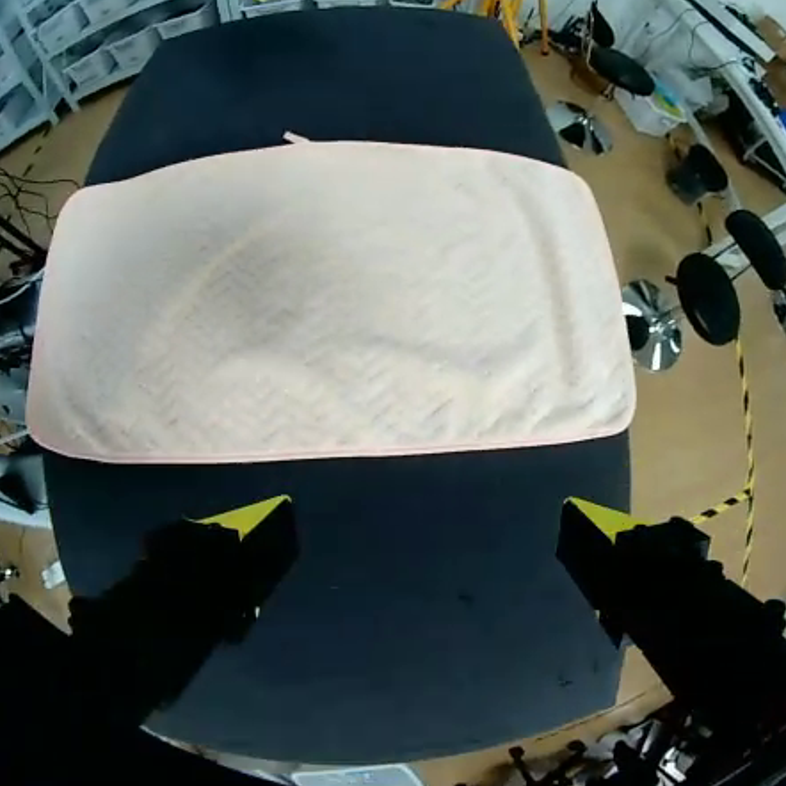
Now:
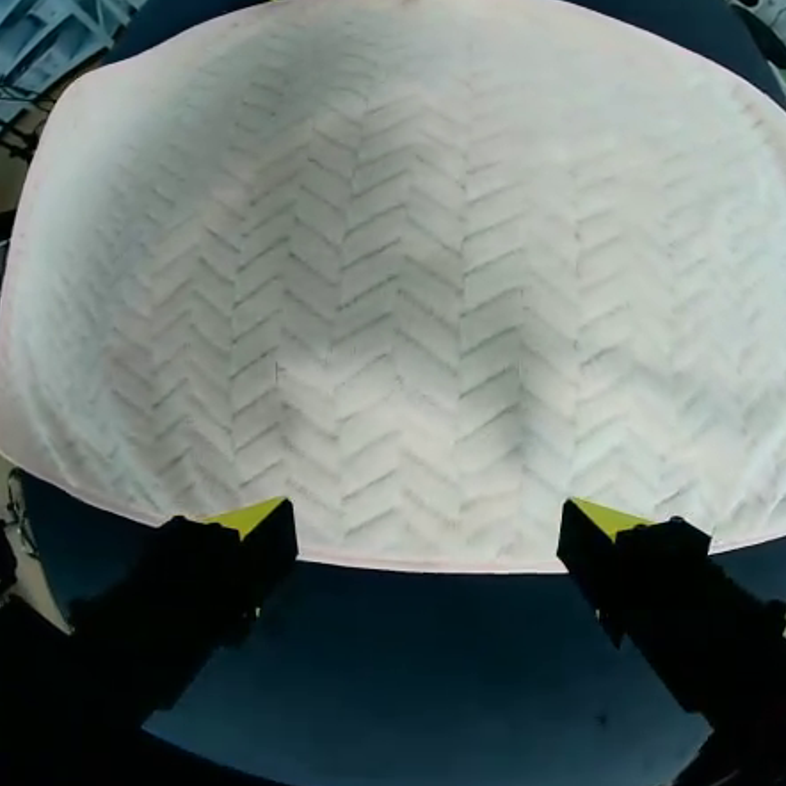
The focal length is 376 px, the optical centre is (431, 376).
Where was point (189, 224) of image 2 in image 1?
[177, 301]
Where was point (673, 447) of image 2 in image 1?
[427, 383]
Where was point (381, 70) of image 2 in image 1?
[267, 211]
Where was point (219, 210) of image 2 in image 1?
[193, 293]
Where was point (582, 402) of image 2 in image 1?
[367, 365]
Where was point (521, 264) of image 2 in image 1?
[333, 306]
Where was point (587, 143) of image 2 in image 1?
[369, 237]
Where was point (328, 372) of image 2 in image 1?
[251, 365]
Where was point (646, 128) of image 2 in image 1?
[408, 217]
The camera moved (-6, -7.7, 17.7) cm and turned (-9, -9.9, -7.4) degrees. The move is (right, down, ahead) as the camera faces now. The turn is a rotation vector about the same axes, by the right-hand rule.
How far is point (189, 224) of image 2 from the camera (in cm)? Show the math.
In image 1: (177, 301)
Lens distortion: too large to triangulate
Depth ≈ 15.7 cm
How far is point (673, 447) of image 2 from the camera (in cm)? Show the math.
In image 1: (427, 383)
Lens distortion: too large to triangulate
Depth ≈ 15.1 cm
